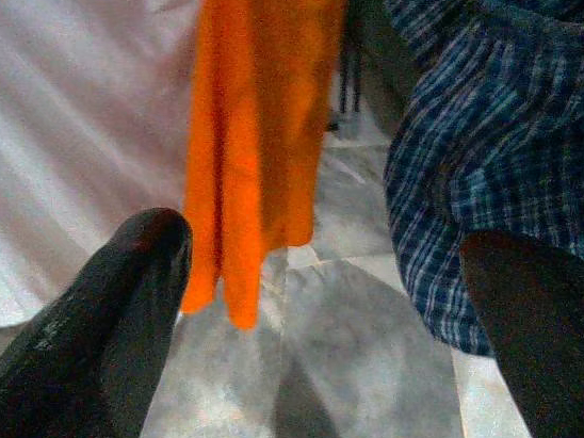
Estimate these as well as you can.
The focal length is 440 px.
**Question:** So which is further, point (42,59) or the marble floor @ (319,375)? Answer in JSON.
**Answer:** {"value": "marble floor @ (319,375)"}

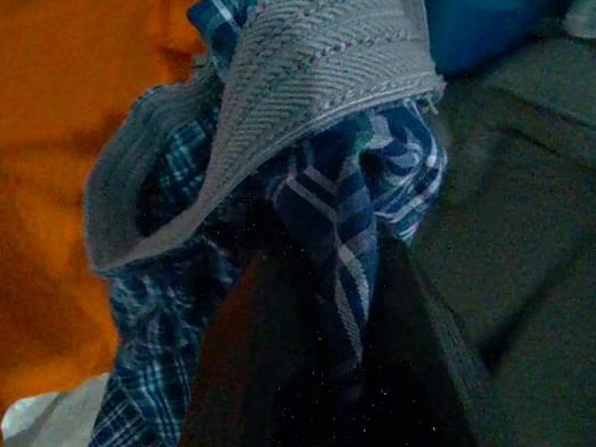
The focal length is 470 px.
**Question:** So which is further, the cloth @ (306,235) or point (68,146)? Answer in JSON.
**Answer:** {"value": "point (68,146)"}

